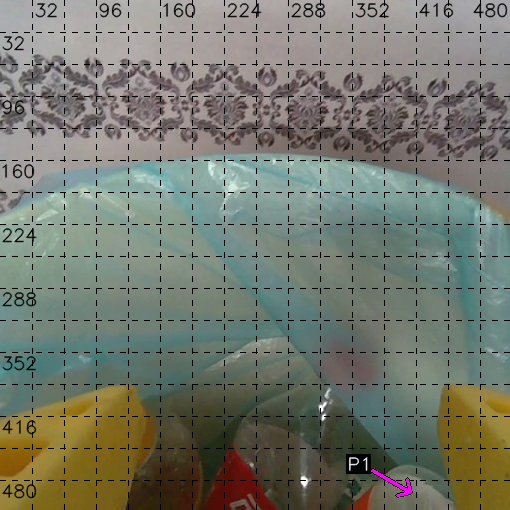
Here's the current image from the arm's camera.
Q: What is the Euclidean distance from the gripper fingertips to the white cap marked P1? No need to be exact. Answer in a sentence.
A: The distance from the fingertips to the white cap marked P1 is 6 in.
